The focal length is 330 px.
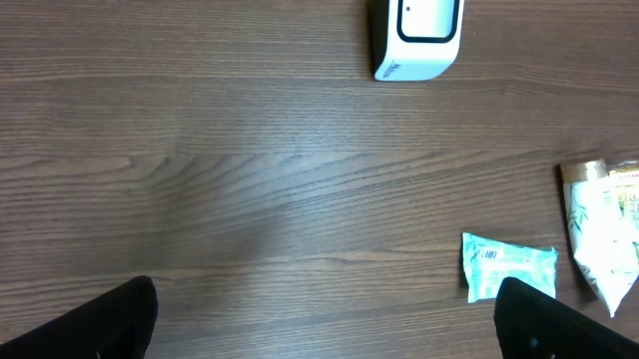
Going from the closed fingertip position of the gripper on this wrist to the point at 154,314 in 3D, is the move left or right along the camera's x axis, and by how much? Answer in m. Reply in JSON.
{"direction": "left", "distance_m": 0.049}

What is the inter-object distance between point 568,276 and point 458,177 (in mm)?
227

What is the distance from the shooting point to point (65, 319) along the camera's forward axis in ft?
0.224

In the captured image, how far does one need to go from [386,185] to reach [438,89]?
0.490ft

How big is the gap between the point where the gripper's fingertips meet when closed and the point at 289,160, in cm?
29.7

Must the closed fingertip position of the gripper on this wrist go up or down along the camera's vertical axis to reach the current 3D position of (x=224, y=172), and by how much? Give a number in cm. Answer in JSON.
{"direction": "up", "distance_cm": 4.3}

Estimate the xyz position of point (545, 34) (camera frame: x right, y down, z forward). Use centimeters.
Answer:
(32.8, -21.5, 47.0)

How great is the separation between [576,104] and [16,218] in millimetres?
721

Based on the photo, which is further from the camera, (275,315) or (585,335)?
(275,315)

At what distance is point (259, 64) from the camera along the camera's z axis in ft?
1.250

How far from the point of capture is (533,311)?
73 millimetres

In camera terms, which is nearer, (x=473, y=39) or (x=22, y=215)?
(x=22, y=215)

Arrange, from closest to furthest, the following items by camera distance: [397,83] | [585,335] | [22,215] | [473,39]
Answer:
[585,335], [22,215], [397,83], [473,39]

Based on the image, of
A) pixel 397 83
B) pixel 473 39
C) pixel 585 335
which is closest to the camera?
pixel 585 335

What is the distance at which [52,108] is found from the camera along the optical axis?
334 millimetres

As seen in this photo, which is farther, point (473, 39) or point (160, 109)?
point (473, 39)

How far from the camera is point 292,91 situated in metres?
0.388

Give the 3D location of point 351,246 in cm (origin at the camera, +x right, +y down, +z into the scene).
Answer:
(3.7, 8.1, 39.6)

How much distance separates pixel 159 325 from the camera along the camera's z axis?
34.7 cm

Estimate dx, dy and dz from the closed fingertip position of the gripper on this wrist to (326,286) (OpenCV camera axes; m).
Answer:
(0.007, 0.093, 0.293)

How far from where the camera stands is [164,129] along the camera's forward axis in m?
0.356

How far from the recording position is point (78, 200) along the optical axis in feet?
1.102

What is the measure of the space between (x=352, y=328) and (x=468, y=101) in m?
0.334

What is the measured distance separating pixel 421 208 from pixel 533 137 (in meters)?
0.204

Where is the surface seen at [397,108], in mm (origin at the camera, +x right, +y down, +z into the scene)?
(98, -93, 416)

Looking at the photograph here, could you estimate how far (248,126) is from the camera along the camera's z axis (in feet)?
1.233

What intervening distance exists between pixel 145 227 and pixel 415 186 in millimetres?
322
